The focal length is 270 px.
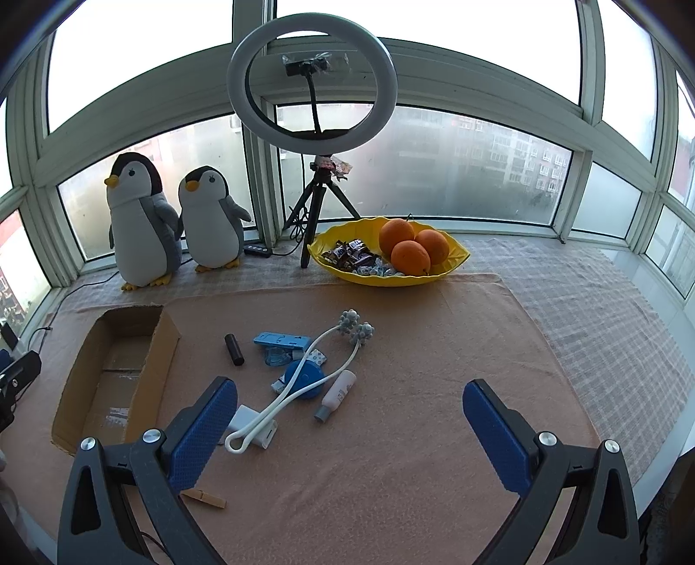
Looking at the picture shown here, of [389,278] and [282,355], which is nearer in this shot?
[282,355]

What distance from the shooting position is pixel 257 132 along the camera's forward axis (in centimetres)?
36.5

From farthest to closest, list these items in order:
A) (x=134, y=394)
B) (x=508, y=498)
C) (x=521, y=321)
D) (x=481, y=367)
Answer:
1. (x=521, y=321)
2. (x=481, y=367)
3. (x=134, y=394)
4. (x=508, y=498)

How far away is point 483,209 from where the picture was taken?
0.653m

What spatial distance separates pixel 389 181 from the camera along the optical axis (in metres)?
0.578

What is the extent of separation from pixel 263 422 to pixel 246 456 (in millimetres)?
54

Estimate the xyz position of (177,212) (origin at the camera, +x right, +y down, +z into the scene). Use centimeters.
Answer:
(-36.4, -19.0, 46.2)

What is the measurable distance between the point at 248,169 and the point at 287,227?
6.51 inches

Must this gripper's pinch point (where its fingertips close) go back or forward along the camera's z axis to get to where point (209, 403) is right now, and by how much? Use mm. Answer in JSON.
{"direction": "back", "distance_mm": 46}

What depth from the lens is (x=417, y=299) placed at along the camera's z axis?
0.454 m

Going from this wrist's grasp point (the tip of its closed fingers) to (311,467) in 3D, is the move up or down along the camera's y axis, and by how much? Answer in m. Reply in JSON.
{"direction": "down", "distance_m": 0.143}

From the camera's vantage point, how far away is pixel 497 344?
0.377 metres

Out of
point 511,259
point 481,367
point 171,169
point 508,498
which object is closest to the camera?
point 508,498

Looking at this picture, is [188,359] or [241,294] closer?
[188,359]

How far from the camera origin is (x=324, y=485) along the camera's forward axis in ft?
0.775

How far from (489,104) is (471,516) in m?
0.699

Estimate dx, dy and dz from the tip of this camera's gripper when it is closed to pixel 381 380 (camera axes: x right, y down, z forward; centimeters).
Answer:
(4.1, 6.5, 20.9)

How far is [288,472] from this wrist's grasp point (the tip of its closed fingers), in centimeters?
20.0

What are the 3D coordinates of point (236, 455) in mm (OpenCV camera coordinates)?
(-130, 177, 254)

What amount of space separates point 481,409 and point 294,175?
0.574 meters

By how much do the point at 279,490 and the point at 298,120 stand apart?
2.023 ft

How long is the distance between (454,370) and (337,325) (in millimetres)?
176

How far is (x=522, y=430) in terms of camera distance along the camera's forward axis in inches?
2.63

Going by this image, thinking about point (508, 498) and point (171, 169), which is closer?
point (508, 498)

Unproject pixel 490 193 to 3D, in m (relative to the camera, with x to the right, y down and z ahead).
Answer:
(0.387, -0.299, 0.620)

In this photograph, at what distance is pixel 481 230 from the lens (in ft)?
2.139

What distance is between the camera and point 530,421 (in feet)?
0.901
